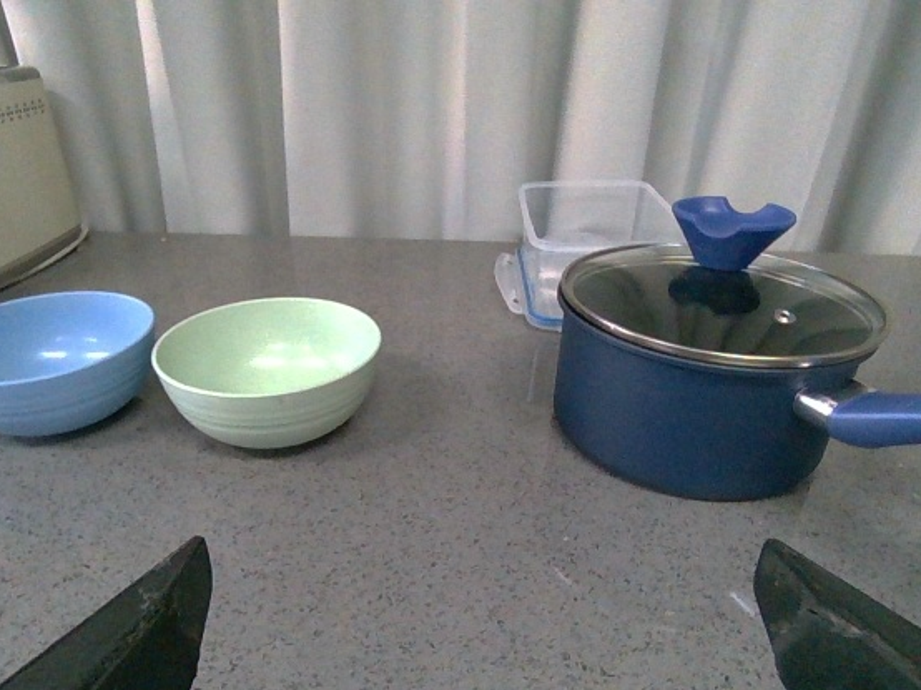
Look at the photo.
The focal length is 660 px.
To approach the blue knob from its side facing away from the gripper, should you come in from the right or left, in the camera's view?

right

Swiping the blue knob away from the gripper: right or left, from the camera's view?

right

